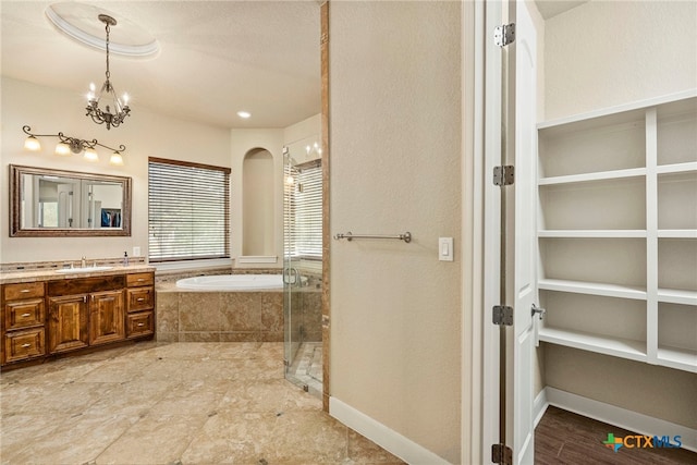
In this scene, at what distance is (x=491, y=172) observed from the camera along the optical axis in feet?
4.73

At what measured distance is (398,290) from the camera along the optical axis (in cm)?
184

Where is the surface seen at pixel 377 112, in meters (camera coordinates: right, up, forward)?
(0.17, 0.70, 1.95)

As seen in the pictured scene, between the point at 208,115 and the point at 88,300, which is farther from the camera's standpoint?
the point at 208,115

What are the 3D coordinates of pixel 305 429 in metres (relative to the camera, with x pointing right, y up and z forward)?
(-0.27, -1.23, 2.07)

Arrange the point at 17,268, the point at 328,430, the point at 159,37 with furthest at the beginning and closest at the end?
the point at 17,268 > the point at 159,37 > the point at 328,430

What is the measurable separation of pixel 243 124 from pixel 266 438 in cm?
424

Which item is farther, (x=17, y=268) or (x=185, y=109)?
(x=185, y=109)

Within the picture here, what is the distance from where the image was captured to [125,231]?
4.11 m

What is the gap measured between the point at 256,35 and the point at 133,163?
2556 millimetres

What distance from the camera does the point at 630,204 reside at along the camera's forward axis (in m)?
2.08

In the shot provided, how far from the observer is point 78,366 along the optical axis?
3113 millimetres

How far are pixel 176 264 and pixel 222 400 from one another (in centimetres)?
271

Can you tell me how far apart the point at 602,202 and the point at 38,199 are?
5140 mm

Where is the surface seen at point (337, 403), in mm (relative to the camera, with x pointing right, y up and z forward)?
(-76, -1130, 2199)

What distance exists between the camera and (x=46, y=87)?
3.57m

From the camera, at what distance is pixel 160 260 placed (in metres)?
4.47

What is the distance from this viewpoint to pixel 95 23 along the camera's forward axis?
266cm

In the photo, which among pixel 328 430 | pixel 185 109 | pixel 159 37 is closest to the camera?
pixel 328 430

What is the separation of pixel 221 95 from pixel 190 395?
315 cm

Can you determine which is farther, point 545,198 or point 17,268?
point 17,268

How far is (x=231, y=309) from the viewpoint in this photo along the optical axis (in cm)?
377

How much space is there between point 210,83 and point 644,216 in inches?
154
